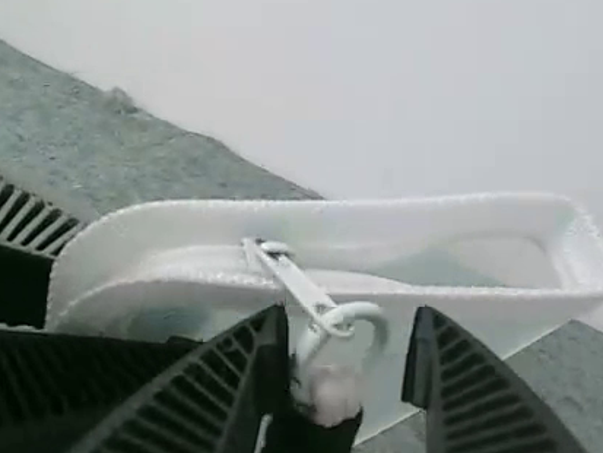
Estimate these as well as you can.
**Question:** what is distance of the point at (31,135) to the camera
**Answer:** I'd estimate 509 mm.

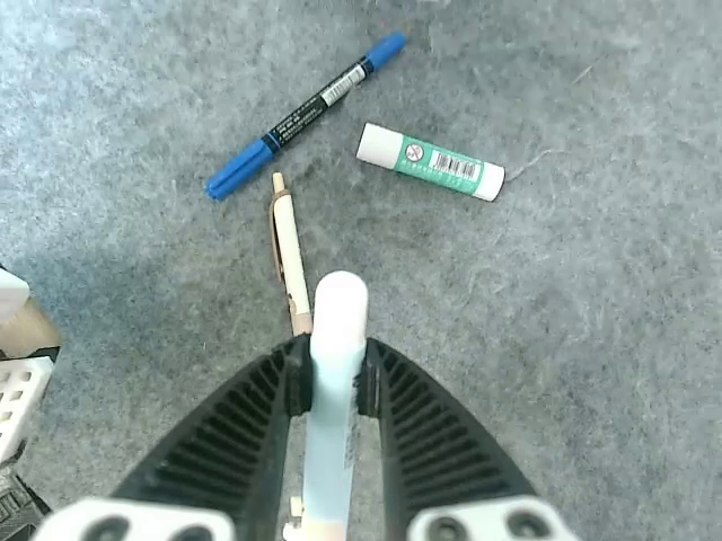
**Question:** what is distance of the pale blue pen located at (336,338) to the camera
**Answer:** I'd estimate 124 mm.

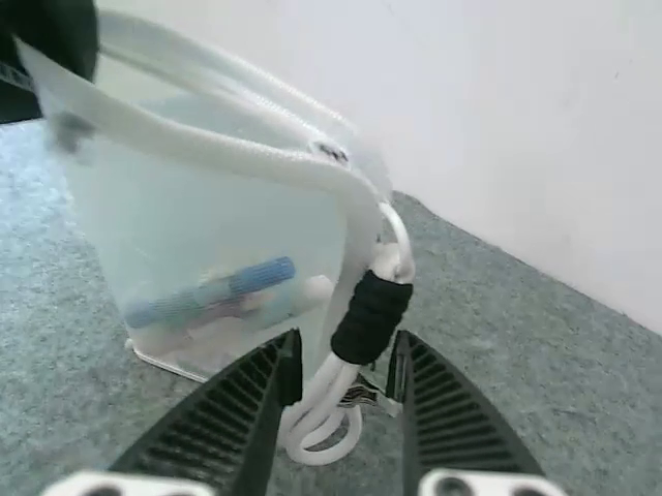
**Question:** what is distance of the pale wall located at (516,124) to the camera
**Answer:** I'd estimate 407 mm.

